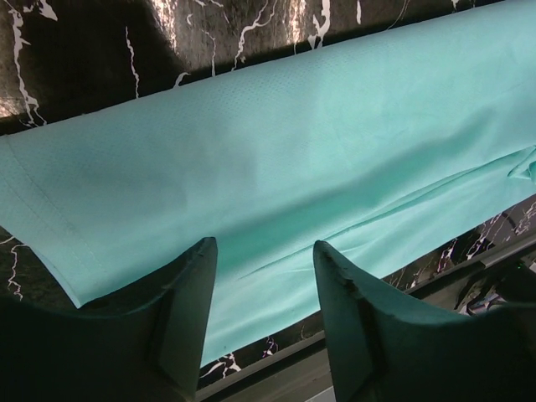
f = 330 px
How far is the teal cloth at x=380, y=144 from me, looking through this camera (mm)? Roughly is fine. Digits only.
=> 206
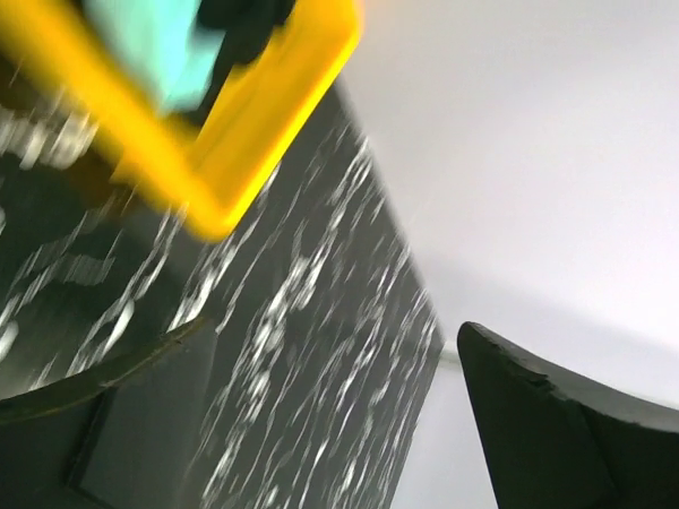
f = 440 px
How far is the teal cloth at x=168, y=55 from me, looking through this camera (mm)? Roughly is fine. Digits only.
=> 250
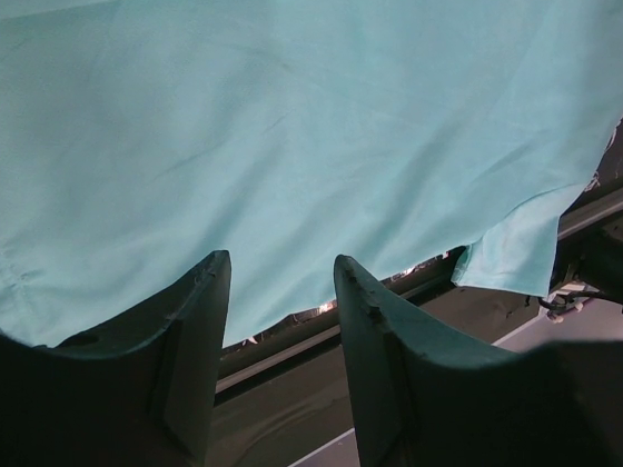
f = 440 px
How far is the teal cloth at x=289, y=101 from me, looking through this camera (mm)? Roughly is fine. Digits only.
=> 253
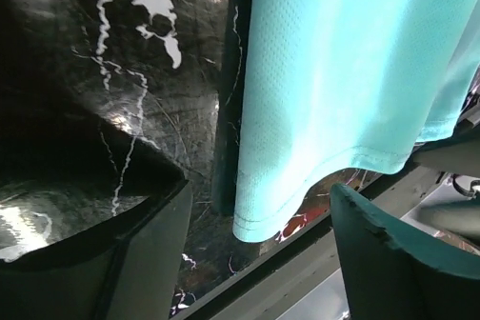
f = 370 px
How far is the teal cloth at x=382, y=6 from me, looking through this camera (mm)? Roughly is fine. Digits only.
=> 151
